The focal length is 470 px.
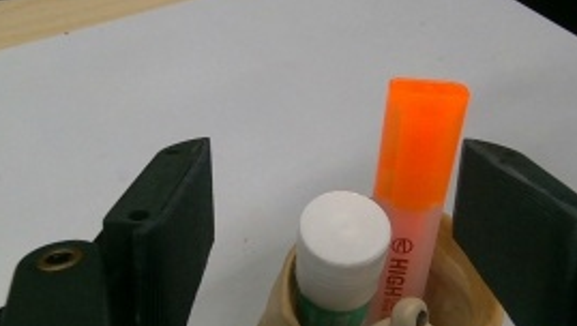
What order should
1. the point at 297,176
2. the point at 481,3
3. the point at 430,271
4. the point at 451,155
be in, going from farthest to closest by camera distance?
the point at 481,3, the point at 297,176, the point at 430,271, the point at 451,155

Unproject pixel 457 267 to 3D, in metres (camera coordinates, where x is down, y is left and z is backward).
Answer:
(0.038, -0.062, -0.168)

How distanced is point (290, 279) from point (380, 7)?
0.337 meters

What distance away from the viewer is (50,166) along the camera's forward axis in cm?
25.6

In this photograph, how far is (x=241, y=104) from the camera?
1.014ft

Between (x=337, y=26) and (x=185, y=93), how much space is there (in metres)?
0.150

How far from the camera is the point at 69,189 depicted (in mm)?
247

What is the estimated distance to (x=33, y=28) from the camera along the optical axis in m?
0.361

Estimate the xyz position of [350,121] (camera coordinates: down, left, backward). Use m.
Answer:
(-0.028, -0.042, -0.311)

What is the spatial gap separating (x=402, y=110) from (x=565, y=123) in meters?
0.268

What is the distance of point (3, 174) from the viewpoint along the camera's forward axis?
0.249 meters

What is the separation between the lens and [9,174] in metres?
0.250

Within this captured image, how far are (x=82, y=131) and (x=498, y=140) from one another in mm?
271

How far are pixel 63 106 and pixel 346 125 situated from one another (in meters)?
0.178

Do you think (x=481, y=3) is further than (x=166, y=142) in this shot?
Yes

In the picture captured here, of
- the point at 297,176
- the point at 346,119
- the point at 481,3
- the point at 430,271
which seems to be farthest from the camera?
the point at 481,3

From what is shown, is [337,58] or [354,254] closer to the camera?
[354,254]

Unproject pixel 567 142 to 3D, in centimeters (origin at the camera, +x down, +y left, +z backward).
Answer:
(-1.5, -20.0, -32.6)

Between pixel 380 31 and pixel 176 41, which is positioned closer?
pixel 176 41

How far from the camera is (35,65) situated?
0.309 meters

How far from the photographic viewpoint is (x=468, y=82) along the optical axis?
14.14 inches

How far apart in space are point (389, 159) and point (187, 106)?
0.187 meters

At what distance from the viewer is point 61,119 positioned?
281 millimetres
